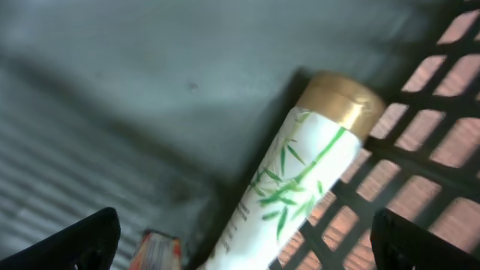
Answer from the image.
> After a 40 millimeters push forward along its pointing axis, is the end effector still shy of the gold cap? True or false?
True
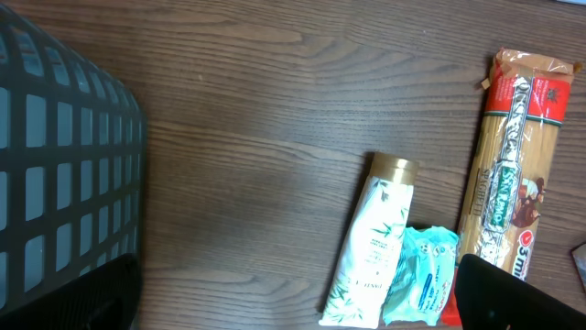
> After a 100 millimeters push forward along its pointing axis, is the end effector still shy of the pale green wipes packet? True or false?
True
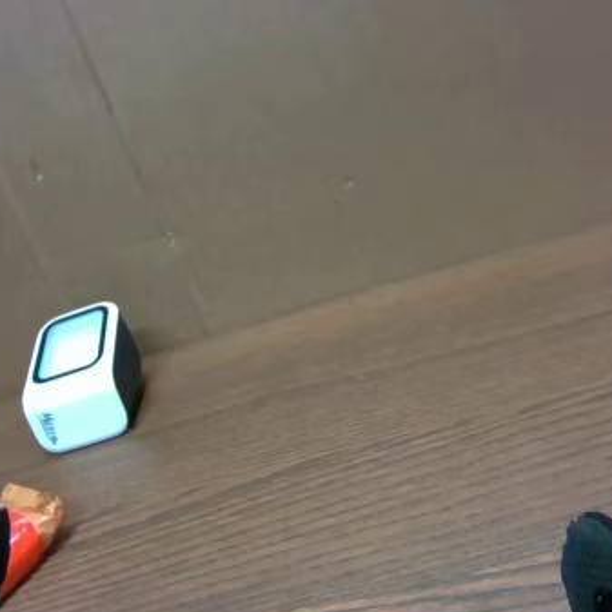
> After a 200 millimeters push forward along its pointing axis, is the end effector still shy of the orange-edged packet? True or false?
True
